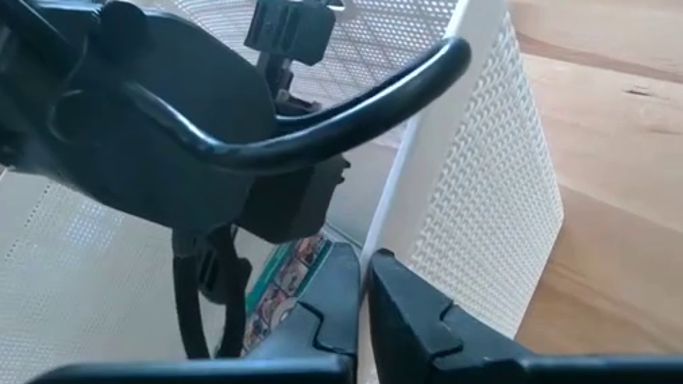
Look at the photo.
Please report the distance between the lens and the point at <53, 125>. (Unit: inches)
Answer: ~4.3 inches
Please report the distance between the lens and the point at <528, 284>. (Unit: inches)
Answer: ~9.8 inches
Please report the distance between the lens and the point at <134, 121>. (Unit: inches)
Answer: ~4.8 inches
Please report the distance between the lens and the point at <570, 115>. (Unit: inches)
Answer: ~11.3 inches
Please report the distance between the lens and the point at <624, 87>. (Unit: inches)
Answer: ~10.9 inches
Please report the distance between the lens and the point at <612, 49>. (Unit: inches)
Answer: ~11.3 inches
Range to the point at <504, 222>? (Unit: inches)
Answer: ~7.6 inches
